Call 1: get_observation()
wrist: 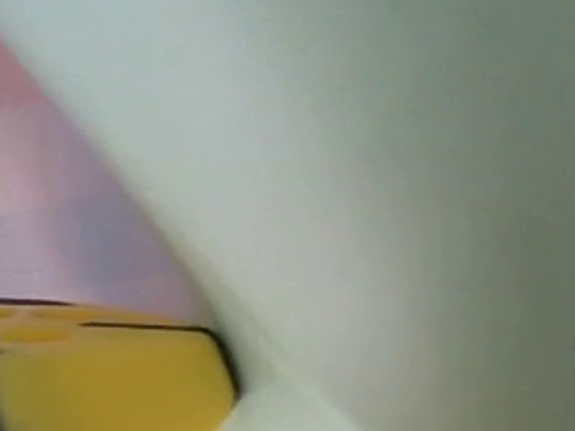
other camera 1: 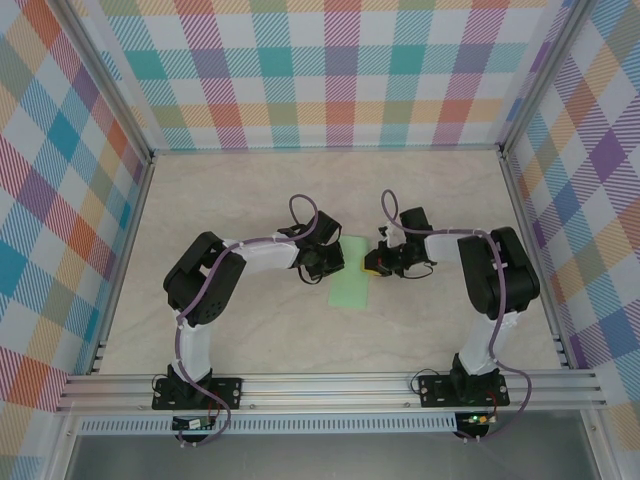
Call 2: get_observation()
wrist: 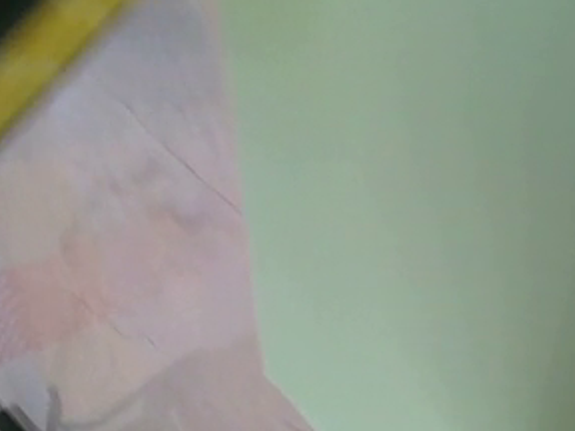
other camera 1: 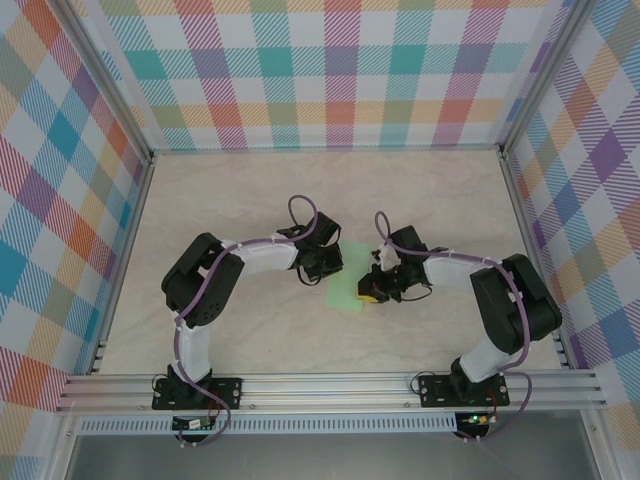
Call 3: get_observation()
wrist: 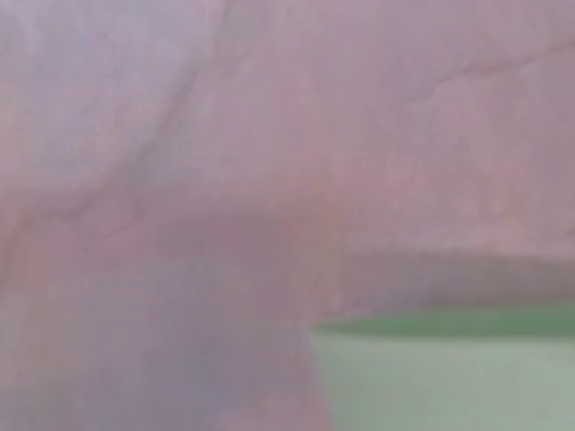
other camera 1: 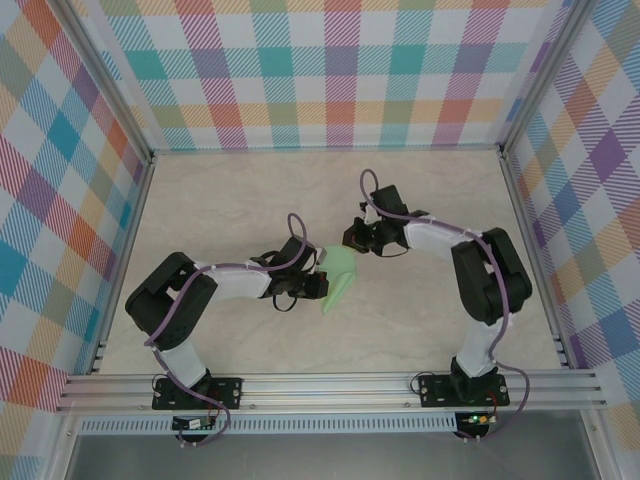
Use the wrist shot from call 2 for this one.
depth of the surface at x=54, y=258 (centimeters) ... 27.8
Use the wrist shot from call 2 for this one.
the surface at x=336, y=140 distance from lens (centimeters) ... 12.0
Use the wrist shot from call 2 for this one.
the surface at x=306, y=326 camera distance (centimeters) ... 14.8
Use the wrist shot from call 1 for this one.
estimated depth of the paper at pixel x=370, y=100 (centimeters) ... 9.2
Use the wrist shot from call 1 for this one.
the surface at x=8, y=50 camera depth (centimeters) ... 21.0
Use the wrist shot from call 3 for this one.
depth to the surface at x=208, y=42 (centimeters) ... 21.1
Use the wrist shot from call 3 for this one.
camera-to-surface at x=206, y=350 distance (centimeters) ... 23.2
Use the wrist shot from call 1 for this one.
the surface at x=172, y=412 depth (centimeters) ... 12.6
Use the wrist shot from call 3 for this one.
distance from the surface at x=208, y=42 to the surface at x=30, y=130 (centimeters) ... 12.1
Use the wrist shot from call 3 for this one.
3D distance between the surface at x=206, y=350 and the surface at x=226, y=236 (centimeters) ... 3.8
